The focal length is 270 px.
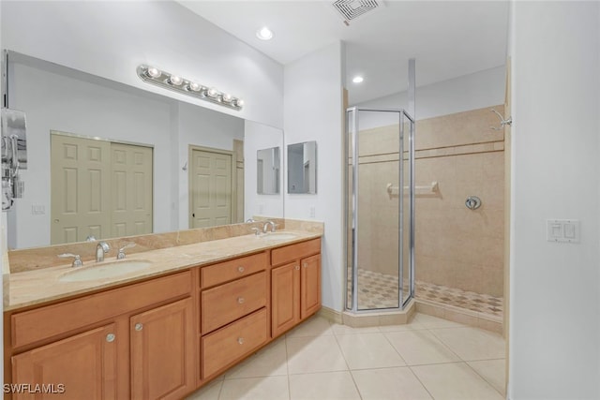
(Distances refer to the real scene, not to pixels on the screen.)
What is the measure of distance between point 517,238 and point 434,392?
1107 millimetres

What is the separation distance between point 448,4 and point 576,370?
244cm

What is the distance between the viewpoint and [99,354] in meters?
1.21

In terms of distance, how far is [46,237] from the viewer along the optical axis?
1.51 metres

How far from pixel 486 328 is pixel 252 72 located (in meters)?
3.27

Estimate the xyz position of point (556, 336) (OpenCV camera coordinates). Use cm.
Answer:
(120, 64, 125)

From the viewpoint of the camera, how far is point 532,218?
1300 mm

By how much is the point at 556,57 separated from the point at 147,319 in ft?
7.78

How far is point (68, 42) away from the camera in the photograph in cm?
158

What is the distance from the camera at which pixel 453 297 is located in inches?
115

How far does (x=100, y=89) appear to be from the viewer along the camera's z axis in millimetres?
1722

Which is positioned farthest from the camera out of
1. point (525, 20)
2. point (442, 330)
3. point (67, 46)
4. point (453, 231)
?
point (453, 231)

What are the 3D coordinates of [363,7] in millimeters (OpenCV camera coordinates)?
(491, -1490, 2068)

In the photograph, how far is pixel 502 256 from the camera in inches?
113

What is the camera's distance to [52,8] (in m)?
1.51

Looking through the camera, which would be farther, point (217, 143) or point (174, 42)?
point (217, 143)

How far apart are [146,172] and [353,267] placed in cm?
194

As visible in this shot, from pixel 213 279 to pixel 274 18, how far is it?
2.12m

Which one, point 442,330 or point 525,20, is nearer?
point 525,20

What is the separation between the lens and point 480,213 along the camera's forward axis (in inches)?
118

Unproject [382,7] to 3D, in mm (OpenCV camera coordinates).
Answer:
(636, -1498, 2070)

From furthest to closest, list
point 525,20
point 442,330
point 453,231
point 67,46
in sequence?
1. point 453,231
2. point 442,330
3. point 67,46
4. point 525,20

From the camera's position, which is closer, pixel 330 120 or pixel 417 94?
pixel 330 120
